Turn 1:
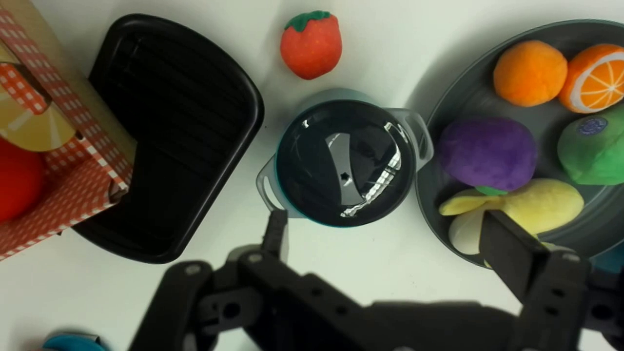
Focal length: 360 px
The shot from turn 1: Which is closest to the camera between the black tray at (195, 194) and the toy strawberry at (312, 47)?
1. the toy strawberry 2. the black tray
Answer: 1. the toy strawberry
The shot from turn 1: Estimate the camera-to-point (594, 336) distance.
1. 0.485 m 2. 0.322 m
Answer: 1. 0.485 m
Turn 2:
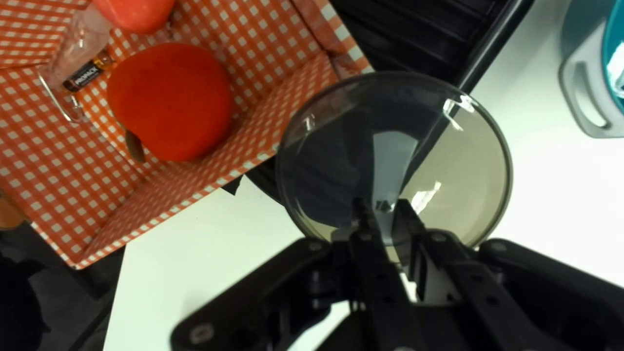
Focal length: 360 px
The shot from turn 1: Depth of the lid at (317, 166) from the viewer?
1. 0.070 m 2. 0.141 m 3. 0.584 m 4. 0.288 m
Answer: 4. 0.288 m
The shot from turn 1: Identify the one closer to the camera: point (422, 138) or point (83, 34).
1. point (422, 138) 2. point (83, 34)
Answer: 1. point (422, 138)
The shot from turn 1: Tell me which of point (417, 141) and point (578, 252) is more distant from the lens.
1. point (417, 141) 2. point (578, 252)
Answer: 2. point (578, 252)
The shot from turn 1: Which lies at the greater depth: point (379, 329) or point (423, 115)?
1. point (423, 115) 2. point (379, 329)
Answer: 1. point (423, 115)
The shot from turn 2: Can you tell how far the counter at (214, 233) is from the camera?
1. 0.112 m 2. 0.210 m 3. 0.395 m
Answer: 3. 0.395 m
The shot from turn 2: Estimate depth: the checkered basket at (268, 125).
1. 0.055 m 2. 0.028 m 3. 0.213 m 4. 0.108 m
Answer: 3. 0.213 m
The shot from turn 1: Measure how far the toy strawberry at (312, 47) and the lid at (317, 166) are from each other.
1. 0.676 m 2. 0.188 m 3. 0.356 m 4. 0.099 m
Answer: 4. 0.099 m
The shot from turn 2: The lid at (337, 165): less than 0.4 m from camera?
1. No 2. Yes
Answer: 2. Yes
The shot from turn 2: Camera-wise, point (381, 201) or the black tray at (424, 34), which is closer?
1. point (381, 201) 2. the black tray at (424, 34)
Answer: 1. point (381, 201)
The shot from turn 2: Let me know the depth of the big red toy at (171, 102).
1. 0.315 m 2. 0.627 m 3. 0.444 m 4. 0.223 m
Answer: 4. 0.223 m
